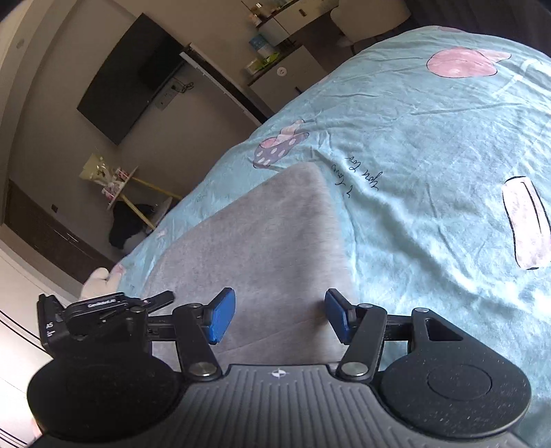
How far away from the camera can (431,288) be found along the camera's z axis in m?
0.157

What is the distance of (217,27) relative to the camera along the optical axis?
1.308 meters

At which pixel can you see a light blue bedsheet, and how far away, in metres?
(430,138), 0.231 metres

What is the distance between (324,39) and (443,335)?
1.687 meters

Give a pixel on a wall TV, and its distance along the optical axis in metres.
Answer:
(127, 79), 1.454 metres

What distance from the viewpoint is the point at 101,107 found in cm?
154.8

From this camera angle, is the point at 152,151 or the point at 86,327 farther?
the point at 152,151

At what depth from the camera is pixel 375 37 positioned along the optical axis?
100.7 cm

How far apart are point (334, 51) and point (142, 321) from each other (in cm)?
170.6

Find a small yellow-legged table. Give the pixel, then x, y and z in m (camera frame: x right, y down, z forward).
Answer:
(136, 211), at (-1.178, -0.191, 1.910)

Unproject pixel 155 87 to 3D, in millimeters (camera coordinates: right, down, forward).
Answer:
(-922, -1104, 1542)

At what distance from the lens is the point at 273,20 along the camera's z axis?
1.059 m

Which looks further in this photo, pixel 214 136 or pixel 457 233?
pixel 214 136

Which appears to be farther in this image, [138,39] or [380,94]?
[138,39]

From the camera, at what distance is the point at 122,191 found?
1.924 m

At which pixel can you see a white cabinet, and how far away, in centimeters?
(286, 72), 125.7 centimeters

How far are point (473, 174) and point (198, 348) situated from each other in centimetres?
23.7

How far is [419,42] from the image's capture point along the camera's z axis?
34.0cm

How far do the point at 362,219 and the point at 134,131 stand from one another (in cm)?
221.2

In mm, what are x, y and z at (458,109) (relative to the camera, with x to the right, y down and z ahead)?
(209, -144, 216)

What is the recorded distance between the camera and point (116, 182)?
1776 mm
